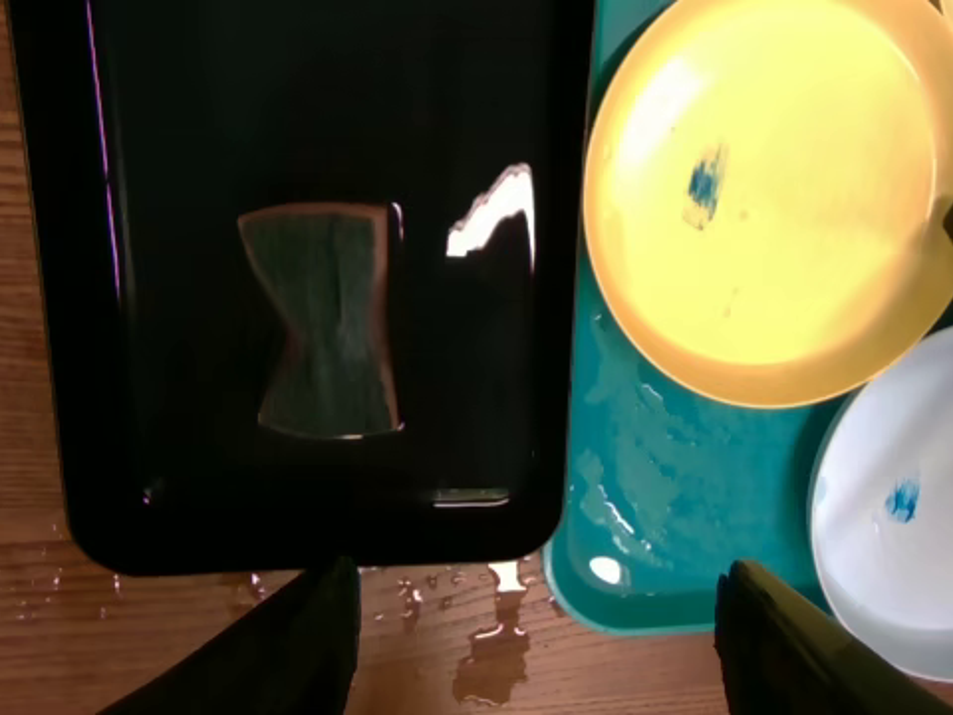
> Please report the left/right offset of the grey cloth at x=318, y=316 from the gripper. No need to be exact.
Left: 9 centimetres.
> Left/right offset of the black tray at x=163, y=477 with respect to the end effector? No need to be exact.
Left: 16 centimetres.
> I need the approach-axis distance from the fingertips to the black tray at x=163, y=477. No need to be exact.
15 centimetres.
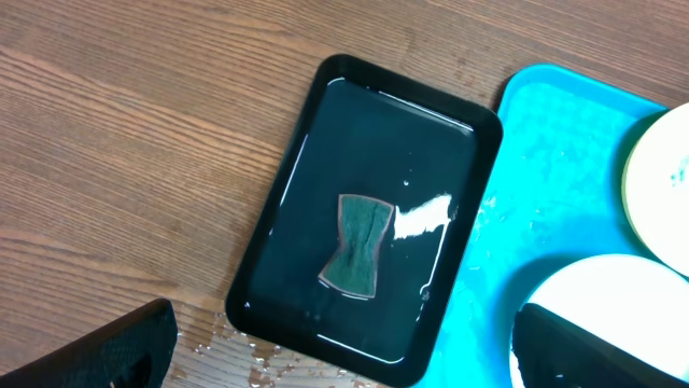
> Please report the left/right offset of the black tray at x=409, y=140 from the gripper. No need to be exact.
Right: 6 centimetres.
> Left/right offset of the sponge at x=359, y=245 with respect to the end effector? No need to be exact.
Right: 1 centimetre.
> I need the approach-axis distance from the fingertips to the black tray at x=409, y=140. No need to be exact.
28 centimetres.
